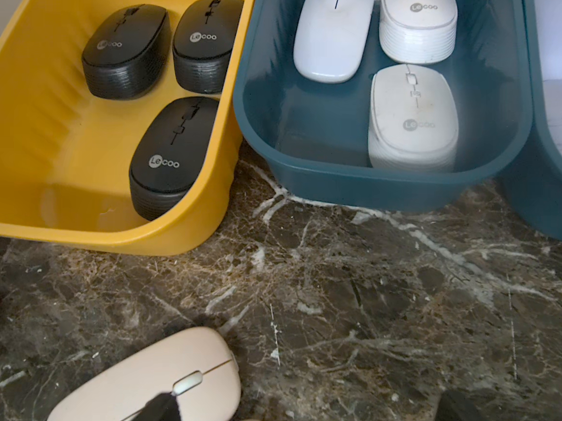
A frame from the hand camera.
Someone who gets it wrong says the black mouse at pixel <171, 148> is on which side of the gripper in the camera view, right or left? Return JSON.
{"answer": "right"}

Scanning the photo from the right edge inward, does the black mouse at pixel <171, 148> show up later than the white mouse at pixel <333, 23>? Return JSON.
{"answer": "yes"}

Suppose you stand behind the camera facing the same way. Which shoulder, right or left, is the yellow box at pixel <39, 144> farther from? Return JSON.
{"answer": "right"}

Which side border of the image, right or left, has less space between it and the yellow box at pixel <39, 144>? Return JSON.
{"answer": "left"}

